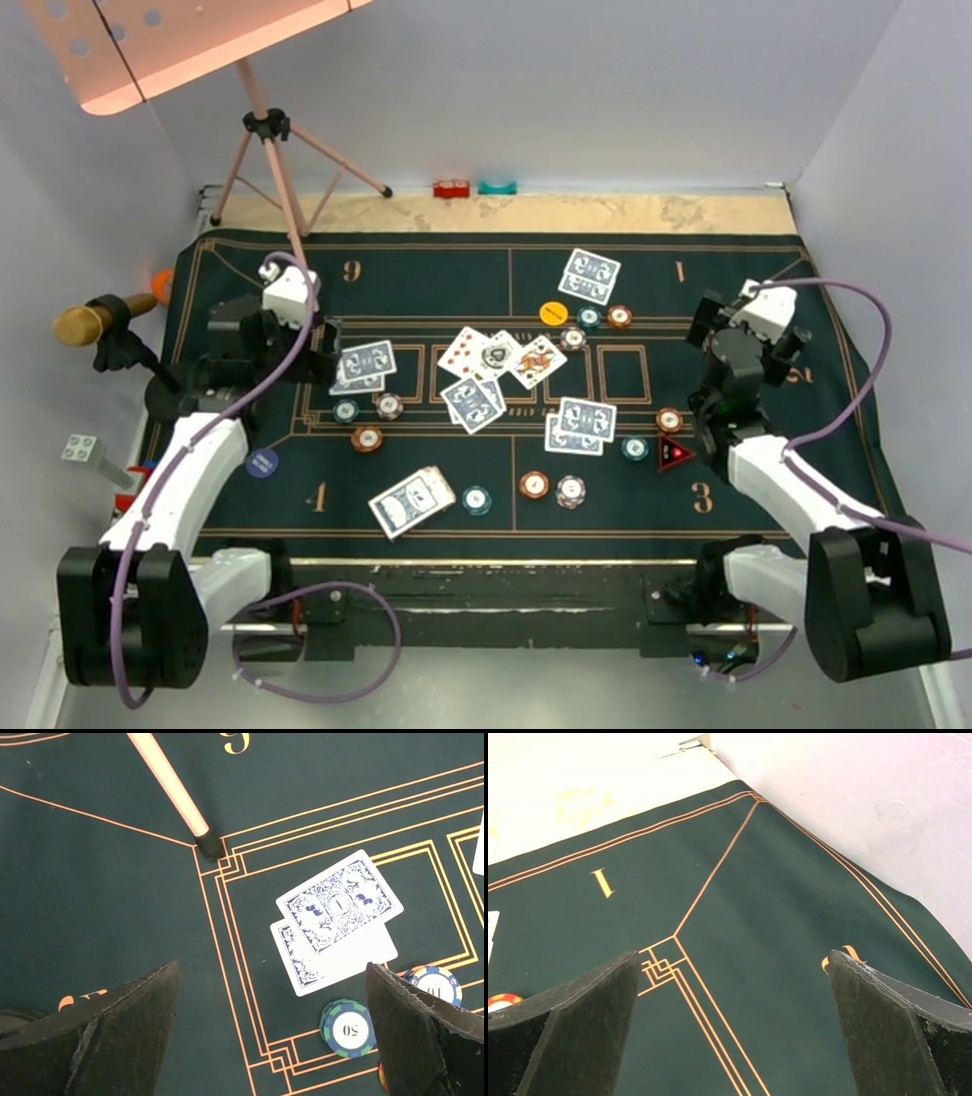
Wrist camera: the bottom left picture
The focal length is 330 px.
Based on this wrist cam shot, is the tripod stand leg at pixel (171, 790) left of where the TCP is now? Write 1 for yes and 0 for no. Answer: 1
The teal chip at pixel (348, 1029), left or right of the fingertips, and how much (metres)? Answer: For the teal chip at pixel (348, 1029): 0.052 m to the right.
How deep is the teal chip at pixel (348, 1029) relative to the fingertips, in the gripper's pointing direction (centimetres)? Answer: It's 1.8 cm.
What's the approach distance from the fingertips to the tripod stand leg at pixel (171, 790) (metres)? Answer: About 0.139 m.
